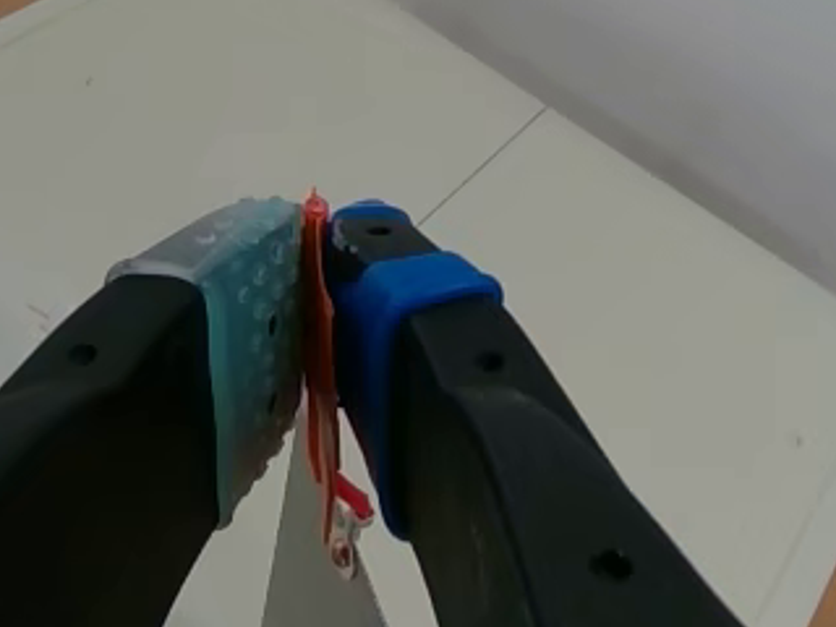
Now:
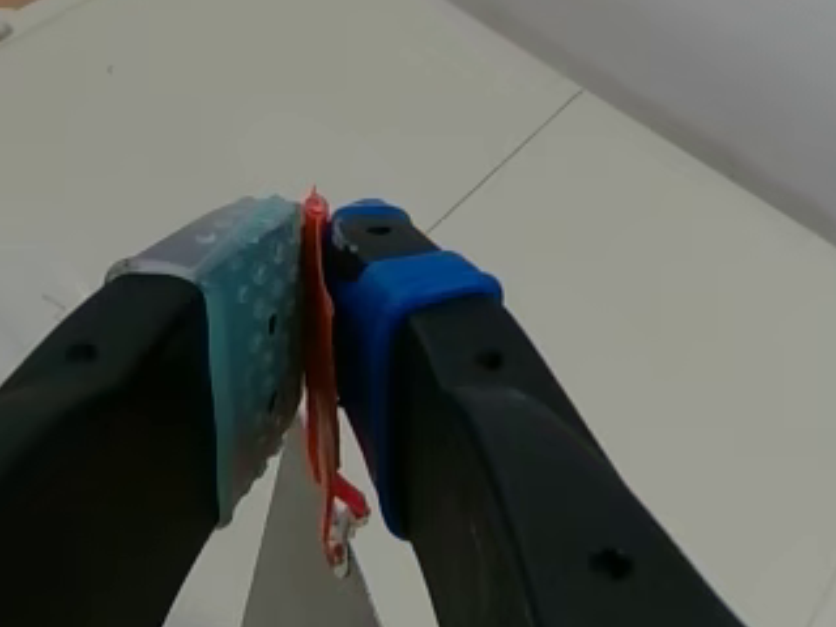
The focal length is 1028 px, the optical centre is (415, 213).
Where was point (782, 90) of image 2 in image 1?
[736, 110]
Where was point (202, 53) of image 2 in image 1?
[178, 68]
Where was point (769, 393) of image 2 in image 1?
[721, 402]
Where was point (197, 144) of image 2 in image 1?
[174, 158]
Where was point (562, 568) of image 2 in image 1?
on the gripper
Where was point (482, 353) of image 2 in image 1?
on the gripper
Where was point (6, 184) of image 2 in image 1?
out of view
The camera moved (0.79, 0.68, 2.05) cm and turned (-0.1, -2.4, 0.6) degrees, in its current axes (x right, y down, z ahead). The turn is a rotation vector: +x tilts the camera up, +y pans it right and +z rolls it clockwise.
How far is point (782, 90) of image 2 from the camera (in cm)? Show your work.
In image 1: (736, 110)
Lens distortion: small
Without the rotation = (736, 110) rotated by (0.1, 2.4, -0.6) degrees = (783, 103)
Disparity in y = 103 - 90 = 13 px
Pixels from centre = 103 - 213 = -110 px
Depth = (focal length · move down - pixels from centre · move ahead) / disparity = (1028 · 0.68 - (-110) · 2.05) / 13 = (699.04 - (-225.5)) / 13 = 924.54 / 13 = 71.1 cm
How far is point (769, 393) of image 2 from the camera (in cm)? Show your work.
In image 1: (721, 402)
Lens distortion: small
Without the rotation = (721, 402) rotated by (0.1, 2.4, -0.6) degrees = (770, 399)
Disparity in y = 399 - 393 = 6 px, too small to triangulate
Estimated depth ≈ 51.5 cm
